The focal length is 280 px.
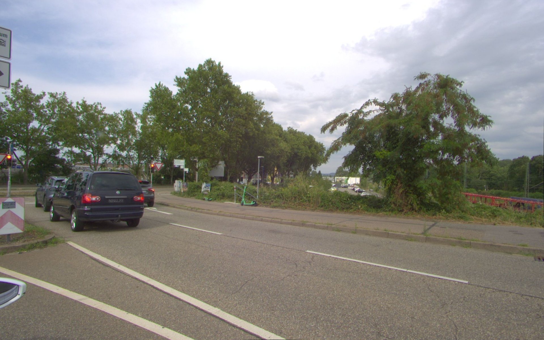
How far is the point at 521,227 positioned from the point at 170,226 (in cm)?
1126

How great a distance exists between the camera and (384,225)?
9489mm

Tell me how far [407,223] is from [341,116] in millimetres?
6222

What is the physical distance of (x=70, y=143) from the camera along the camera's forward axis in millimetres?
43297

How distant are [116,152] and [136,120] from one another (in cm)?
1104

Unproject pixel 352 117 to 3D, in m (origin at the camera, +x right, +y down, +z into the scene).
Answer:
(3.25, -2.26, 11.25)

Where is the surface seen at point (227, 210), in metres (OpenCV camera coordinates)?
(-2.33, 1.75, 14.33)

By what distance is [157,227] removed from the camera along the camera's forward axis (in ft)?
29.3

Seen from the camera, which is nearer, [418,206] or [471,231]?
[471,231]

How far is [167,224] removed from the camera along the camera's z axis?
973cm

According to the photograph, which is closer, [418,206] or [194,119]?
[418,206]

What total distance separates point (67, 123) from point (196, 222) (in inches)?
1801

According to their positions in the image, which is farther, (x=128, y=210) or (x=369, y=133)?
(x=369, y=133)

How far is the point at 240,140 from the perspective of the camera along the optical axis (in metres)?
46.6

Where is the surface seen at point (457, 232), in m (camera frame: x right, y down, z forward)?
(5.40, 1.61, 8.10)

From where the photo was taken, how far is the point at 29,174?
42508 mm

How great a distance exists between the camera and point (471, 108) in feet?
30.3

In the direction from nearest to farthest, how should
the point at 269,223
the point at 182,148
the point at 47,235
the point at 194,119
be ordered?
the point at 47,235 → the point at 269,223 → the point at 182,148 → the point at 194,119

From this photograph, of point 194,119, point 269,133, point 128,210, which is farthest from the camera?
point 269,133

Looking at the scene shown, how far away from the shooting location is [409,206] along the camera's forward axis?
1171cm

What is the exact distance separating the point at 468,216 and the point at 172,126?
1831 inches

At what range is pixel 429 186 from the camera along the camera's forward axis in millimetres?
11040

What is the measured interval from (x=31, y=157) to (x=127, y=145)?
65.5ft
